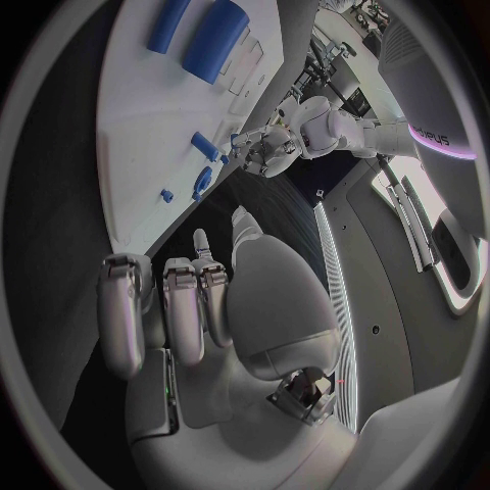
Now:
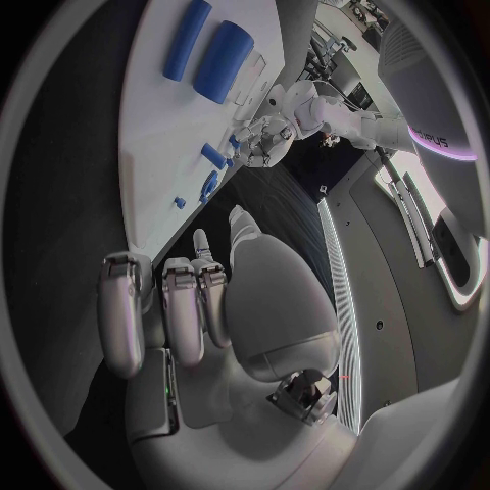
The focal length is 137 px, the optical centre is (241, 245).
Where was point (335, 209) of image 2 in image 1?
[331, 214]
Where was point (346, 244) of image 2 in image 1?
[342, 248]
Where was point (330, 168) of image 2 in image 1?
[327, 173]
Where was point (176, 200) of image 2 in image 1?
[162, 193]
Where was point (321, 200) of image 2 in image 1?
[317, 204]
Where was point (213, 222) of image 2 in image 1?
[208, 222]
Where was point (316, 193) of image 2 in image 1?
[313, 197]
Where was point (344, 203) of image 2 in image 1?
[341, 208]
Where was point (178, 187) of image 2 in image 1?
[165, 178]
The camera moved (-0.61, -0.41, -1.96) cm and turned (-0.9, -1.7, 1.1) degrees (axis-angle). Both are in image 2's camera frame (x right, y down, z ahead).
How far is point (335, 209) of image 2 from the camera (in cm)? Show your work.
Same point in image 1: (331, 214)
Lens distortion: too large to triangulate
Estimated depth ≈ 225.2 cm
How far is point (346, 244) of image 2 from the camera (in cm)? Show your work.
Same point in image 1: (342, 248)
Lens distortion: too large to triangulate
Estimated depth ≈ 169.9 cm
